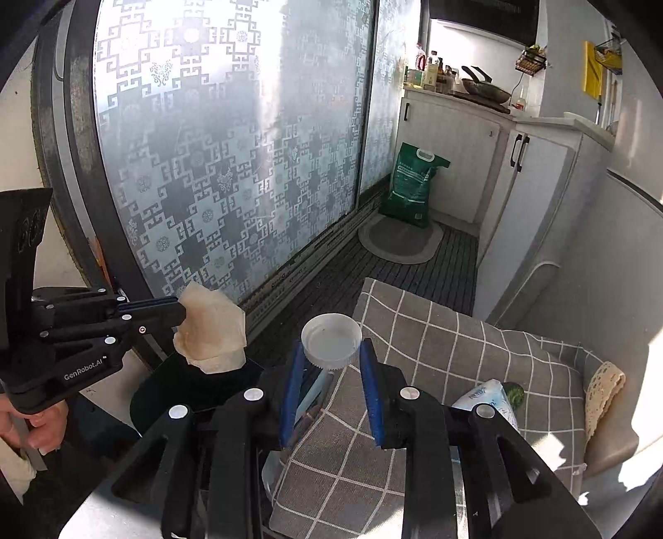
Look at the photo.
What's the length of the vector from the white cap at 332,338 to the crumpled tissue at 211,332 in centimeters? The distance from the white cap at 332,338 to the crumpled tissue at 211,332 is 10.1 cm.
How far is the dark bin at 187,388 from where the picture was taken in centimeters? The dark bin at 187,388 appears at a camera distance of 40.6 cm.
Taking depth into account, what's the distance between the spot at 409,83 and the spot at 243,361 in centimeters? Going straight from the spot at 409,83 to the spot at 243,361 covers 144.1 cm.
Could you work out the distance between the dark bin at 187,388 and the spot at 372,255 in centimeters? The dark bin at 187,388 and the spot at 372,255 sit about 87.5 cm from each other.
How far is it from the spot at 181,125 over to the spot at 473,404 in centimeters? As the crow flies, the spot at 181,125 to the spot at 473,404 is 51.6 cm.
